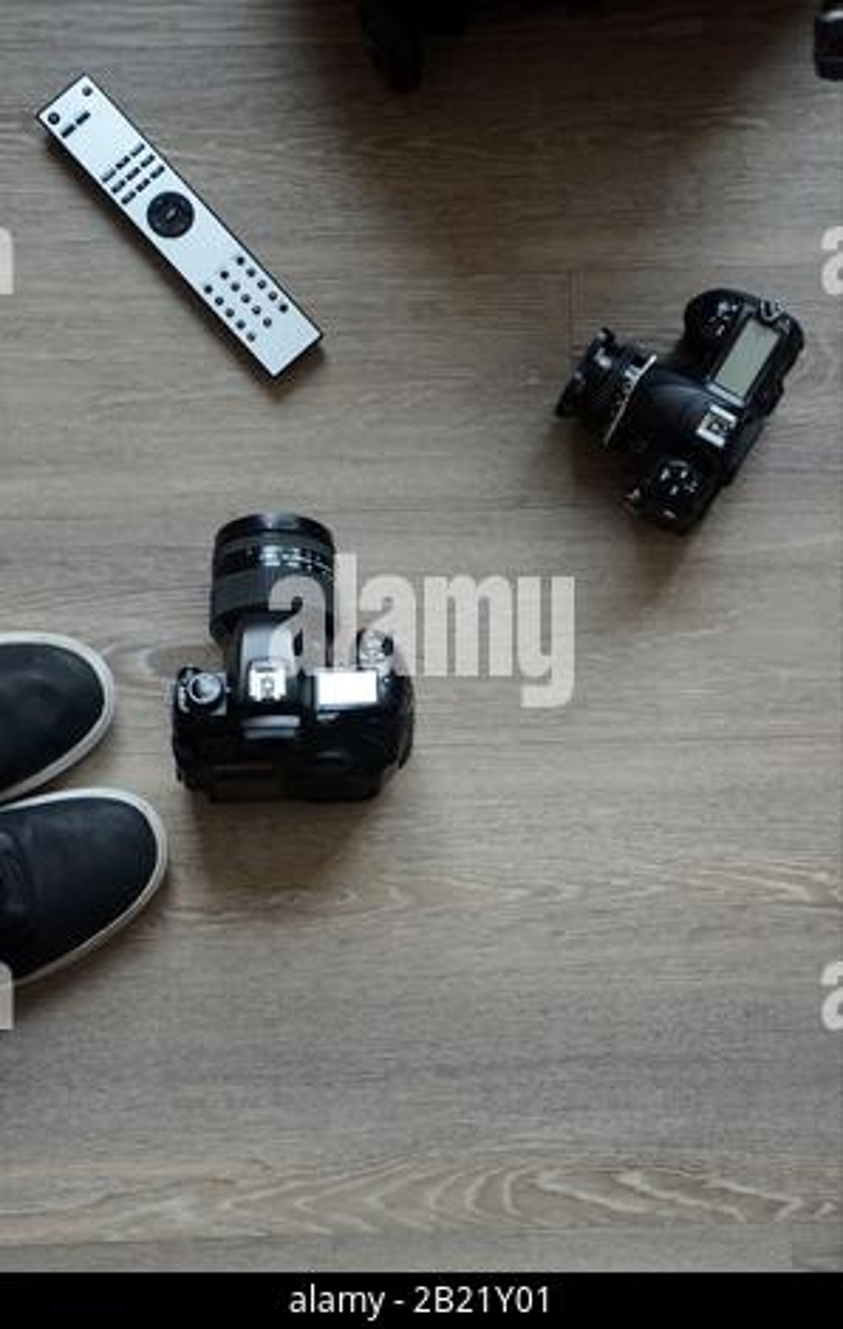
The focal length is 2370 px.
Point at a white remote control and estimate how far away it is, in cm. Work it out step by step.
Position in the image: (179, 224)
Edge pixels: (60, 94), (298, 357)
Size in the image = √((298 − 60)² + (357 − 94)²) = 355 px
Real size ≈ 21.6 cm
Distance = focal length × real size / size in the image = 2370 × 21.6 / 355 = 144.2 cm
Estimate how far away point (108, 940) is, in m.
1.421
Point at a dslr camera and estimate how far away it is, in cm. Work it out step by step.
Position in the image: (287, 680)
Edge pixels: (258, 516), (309, 798)
Size in the image = √((309 − 258)² + (798 − 516)²) = 287 px
Real size ≈ 16.5 cm
Distance = focal length × real size / size in the image = 2370 × 16.5 / 287 = 136.3 cm
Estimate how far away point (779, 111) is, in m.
1.476
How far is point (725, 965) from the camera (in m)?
1.429
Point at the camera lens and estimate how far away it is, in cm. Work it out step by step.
Position in the image: (270, 566)
Edge pixels: (213, 589), (332, 544)
Size in the image = √((332 − 213)² + (589 − 544)²) = 127 px
Real size ≈ 7.4 cm
Distance = focal length × real size / size in the image = 2370 × 7.4 / 127 = 138.1 cm
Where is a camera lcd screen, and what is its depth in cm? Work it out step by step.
Position in the image: (748, 357)
Edge pixels: (728, 391), (765, 326)
Size in the image = √((765 − 728)² + (391 − 326)²) = 75 px
Real size ≈ 4.4 cm
Distance = focal length × real size / size in the image = 2370 × 4.4 / 75 = 139.0 cm
